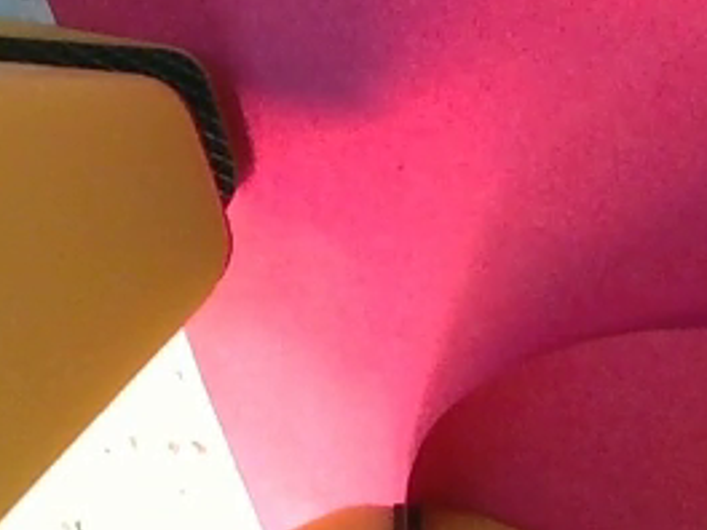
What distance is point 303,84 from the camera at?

9.0cm

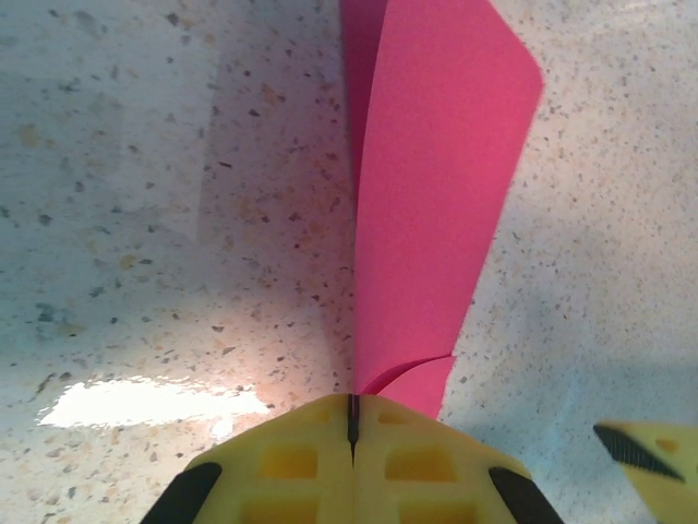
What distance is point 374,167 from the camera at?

13.1cm

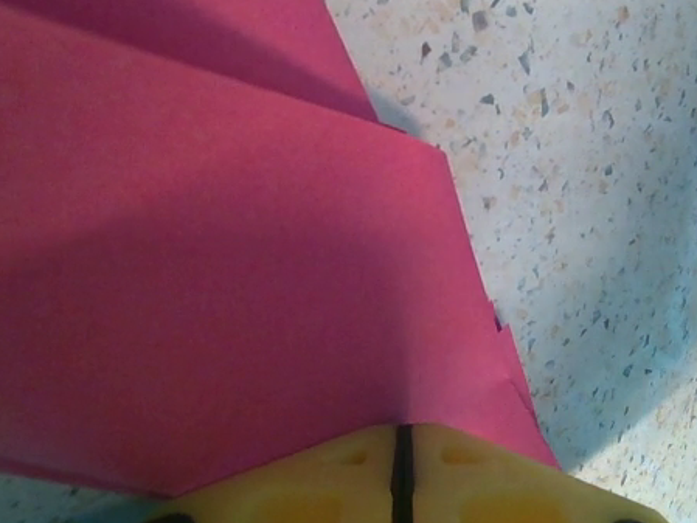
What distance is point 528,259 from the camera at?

10.7cm

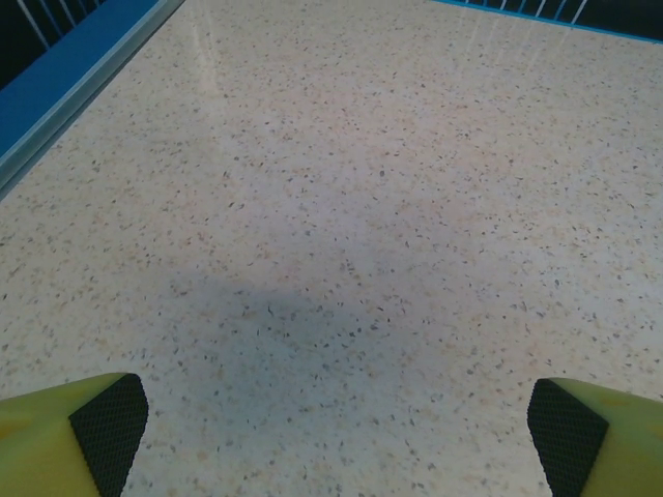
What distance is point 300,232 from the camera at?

24.6cm

